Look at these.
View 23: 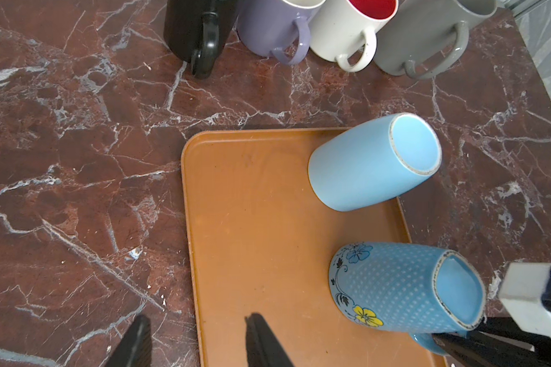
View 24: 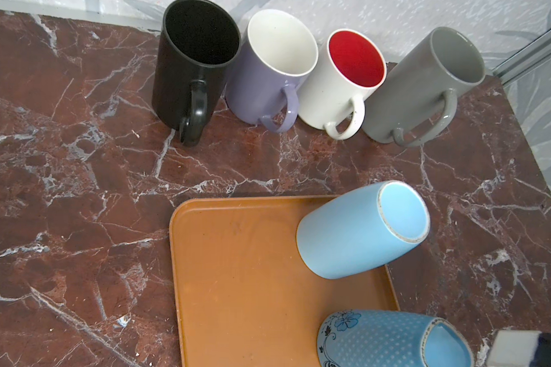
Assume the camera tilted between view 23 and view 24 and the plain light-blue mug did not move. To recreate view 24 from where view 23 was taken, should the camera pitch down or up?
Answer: up
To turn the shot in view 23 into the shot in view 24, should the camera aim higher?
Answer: yes
